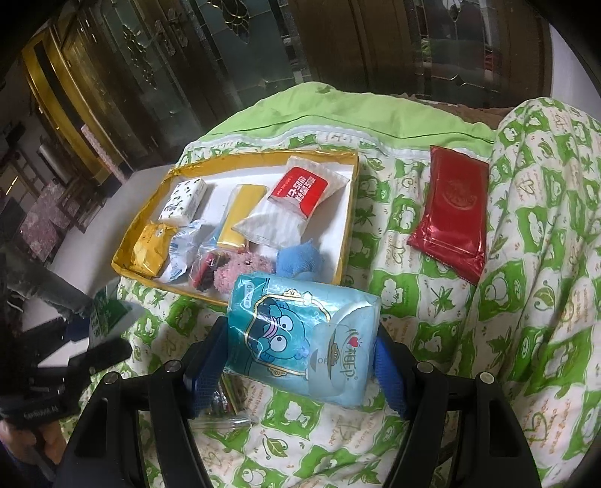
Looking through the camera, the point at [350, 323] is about 3.8 inches away.
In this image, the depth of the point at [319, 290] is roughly 4.1 inches.
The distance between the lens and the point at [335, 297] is 4.0 inches.
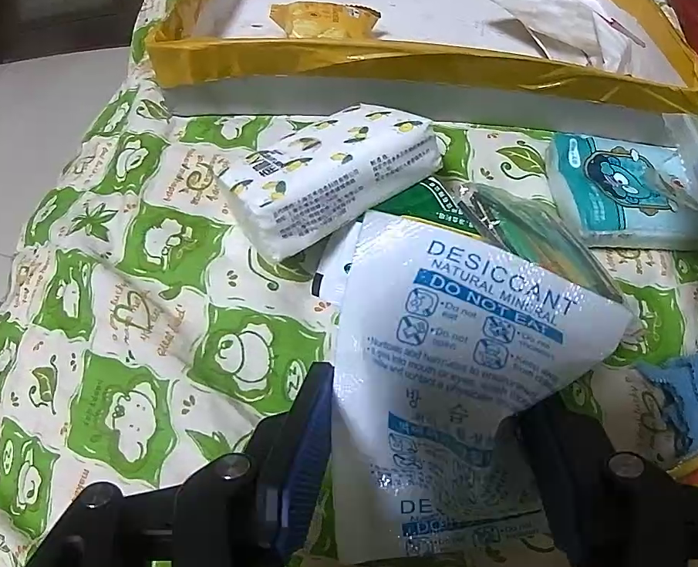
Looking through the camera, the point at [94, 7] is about 46.4 inches away.
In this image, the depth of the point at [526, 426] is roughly 3.8 inches.
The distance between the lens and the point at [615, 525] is 2.4 inches.
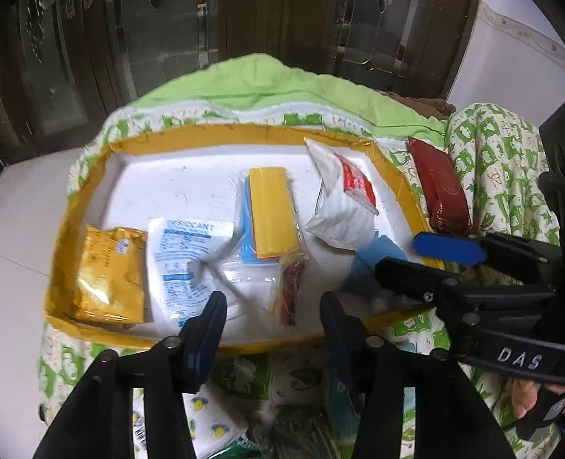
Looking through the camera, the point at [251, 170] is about 7.8 inches away.
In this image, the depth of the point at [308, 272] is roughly 7.1 inches.
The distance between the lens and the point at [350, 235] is 6.8 inches.
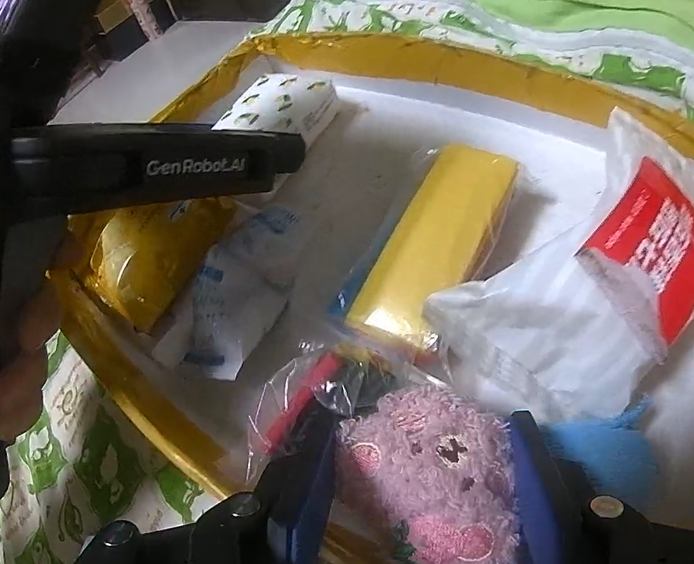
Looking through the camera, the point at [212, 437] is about 6.1 inches away.
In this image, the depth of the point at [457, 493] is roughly 3.8 inches.
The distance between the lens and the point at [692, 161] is 5.4 inches.
